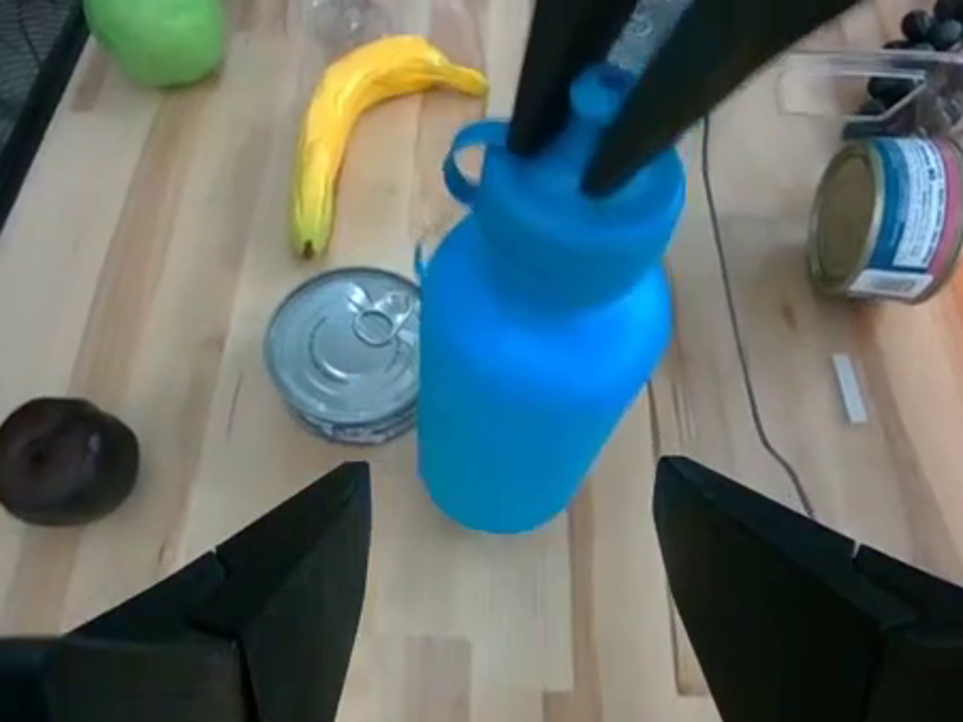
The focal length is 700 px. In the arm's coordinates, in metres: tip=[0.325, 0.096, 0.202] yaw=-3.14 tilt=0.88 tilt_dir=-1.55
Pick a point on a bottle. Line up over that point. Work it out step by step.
Bottle: pixel (541, 344)
Going straight down, the gripper lands at: (496, 671)
Gap right in the picture ~ 0.008 m
Gap up in the picture ~ 0.055 m
Picture right, in the arm's axes = (cos(yaw), sin(yaw)) = (cos(-3.14), sin(-3.14)) = (-1.000, -0.002)
Picture up, in the arm's axes = (-sin(yaw), cos(yaw)) = (0.002, -1.000)
Move = gap right * picture right + gap up * picture up = 0.008 * (-1.000, -0.002) + 0.055 * (0.002, -1.000) = (-0.008, -0.055) m
New position = tip + move = (0.325, 0.096) + (-0.008, -0.055) = (0.317, 0.041) m
Length of the move = sqrt((-0.008)**2 + (-0.055)**2) = 0.056 m
Already lined up (within 0.02 m)? 0.056 >= 0.02, so no
